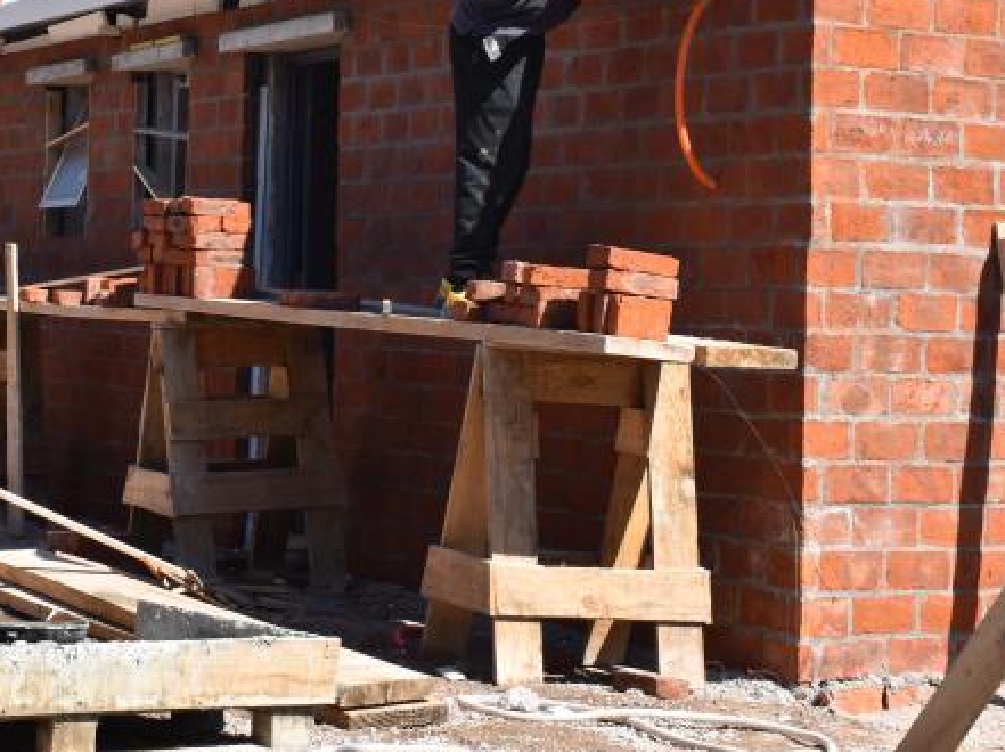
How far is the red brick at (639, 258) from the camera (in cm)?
720.3
